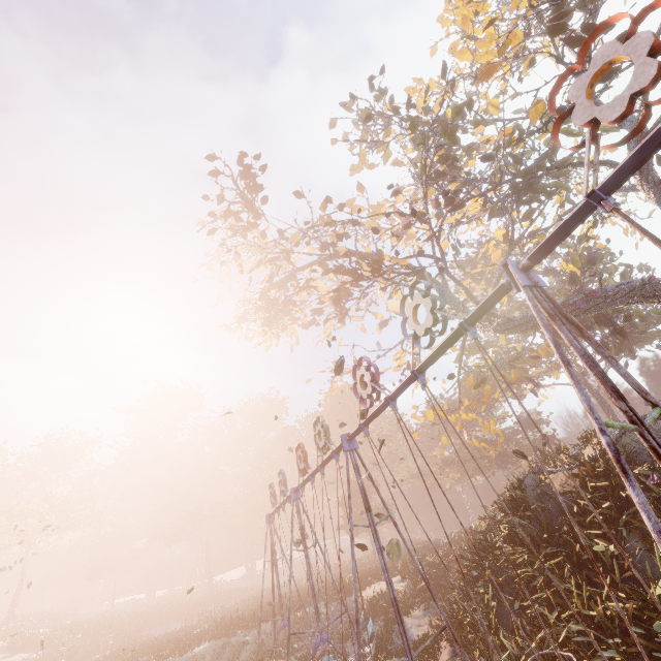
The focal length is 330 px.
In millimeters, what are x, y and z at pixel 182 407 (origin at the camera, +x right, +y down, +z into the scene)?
(-31166, 16180, 69500)

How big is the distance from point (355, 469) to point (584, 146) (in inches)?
289

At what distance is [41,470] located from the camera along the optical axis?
52.7 m

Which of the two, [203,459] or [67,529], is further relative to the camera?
[203,459]

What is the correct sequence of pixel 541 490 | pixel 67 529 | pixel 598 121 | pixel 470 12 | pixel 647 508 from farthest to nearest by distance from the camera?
pixel 67 529, pixel 470 12, pixel 541 490, pixel 598 121, pixel 647 508

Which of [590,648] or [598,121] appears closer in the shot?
[598,121]

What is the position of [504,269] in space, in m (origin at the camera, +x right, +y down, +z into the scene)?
(2.14, -0.76, 4.07)

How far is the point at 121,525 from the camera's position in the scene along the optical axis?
62031 mm

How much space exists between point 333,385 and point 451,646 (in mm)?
15804

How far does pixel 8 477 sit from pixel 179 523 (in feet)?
94.3

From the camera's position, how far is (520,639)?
8.95 m

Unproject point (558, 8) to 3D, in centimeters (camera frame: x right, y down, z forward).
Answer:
(733, -1036, 1064)

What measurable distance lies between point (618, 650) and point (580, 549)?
90.0 inches

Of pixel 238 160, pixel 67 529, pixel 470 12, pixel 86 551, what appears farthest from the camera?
pixel 86 551

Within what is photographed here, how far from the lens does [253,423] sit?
72625 millimetres

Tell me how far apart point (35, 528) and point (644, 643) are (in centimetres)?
6882

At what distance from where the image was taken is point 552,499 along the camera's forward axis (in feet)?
35.4

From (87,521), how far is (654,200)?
3158 inches

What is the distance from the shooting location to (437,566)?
841 inches

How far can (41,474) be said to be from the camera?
173 ft

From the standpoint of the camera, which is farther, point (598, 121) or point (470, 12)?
point (470, 12)

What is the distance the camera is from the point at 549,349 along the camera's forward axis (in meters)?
23.2

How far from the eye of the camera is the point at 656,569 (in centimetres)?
802
